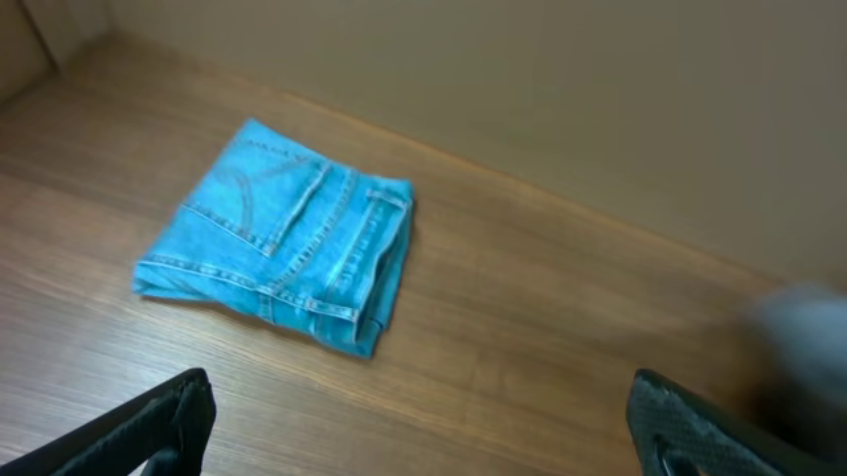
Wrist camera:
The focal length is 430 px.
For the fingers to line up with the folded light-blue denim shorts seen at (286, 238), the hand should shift 15 cm left.
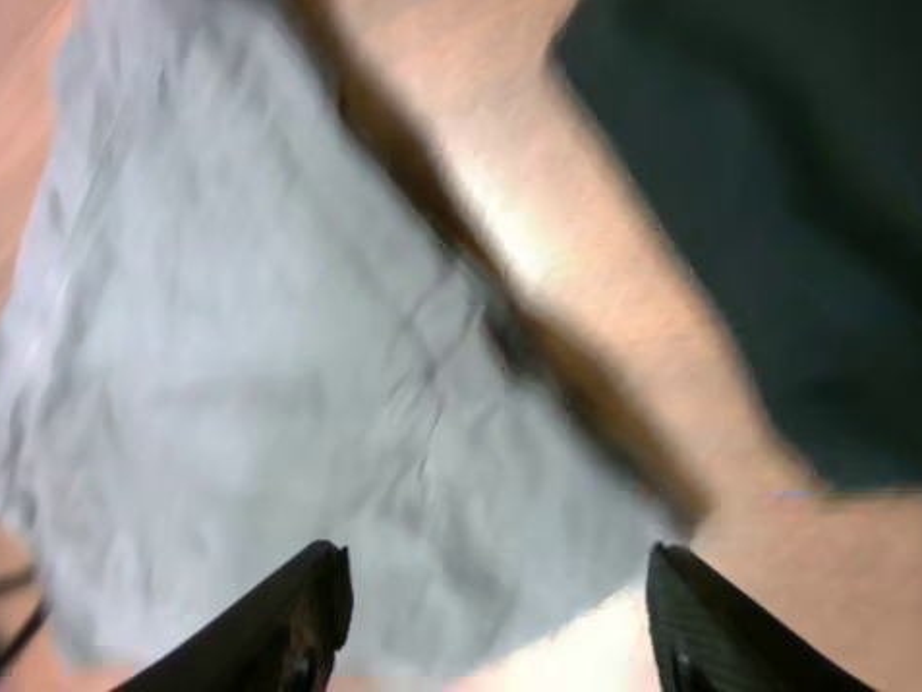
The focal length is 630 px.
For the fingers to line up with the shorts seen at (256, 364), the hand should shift 11 cm left.
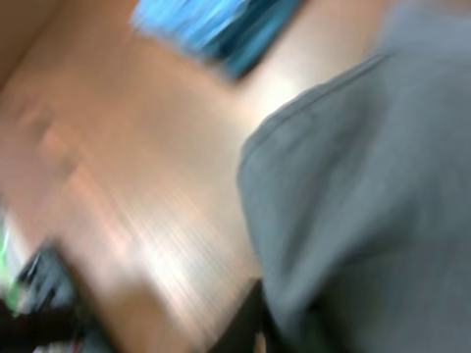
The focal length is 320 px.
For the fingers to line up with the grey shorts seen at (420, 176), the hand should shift 15 cm right.
